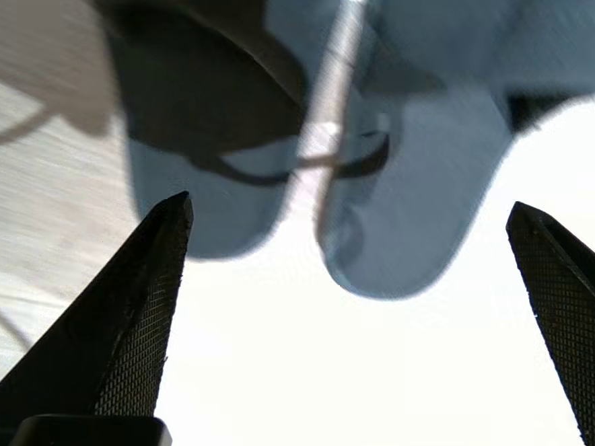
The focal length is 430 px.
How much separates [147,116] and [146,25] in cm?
3.8

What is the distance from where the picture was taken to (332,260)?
232 millimetres

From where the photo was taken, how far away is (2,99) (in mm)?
194

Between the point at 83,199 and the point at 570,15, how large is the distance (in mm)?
222

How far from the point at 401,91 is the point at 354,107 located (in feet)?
0.087

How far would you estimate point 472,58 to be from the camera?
143mm

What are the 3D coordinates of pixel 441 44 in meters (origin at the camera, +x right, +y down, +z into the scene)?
(0.051, -0.064, 0.152)

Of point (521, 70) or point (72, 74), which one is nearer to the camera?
point (521, 70)

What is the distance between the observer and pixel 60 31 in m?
0.179

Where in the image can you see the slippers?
(359, 152)

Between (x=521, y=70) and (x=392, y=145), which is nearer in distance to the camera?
(x=521, y=70)

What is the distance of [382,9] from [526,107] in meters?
0.077

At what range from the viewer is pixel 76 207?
22.9cm

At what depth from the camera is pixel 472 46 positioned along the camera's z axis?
5.59 inches

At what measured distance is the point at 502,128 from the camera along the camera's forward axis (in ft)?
0.634

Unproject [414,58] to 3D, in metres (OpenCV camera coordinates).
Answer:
(0.044, -0.062, 0.162)

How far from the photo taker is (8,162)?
212 mm

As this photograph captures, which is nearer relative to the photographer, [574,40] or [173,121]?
[574,40]
